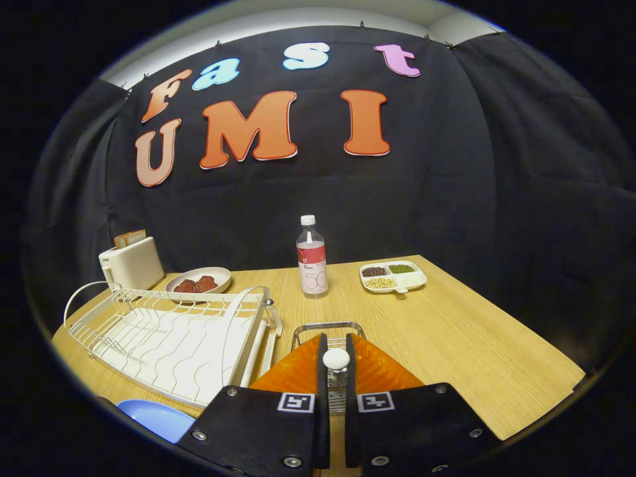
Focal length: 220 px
the spot at pixel <383, 328> vs the spoon seen at <336, 359> closest: The spoon seen at <336, 359>.
camera range gap the spot at pixel <471, 292> over the spot at pixel <211, 339>: 0.084 meters.
the spot at pixel <240, 318> depth: 0.368 meters.
camera-to-spot at pixel <505, 165> distance: 0.447 meters.
